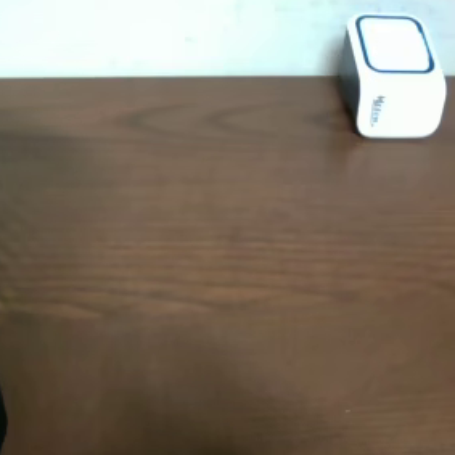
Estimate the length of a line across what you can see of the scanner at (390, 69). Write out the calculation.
True size ≈ 13.0 cm
Edge pixels: (390, 15), (390, 139)
Apparent size = 139 - 15 = 124 px
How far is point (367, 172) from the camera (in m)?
0.483
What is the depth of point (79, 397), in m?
0.299
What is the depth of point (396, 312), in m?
0.364
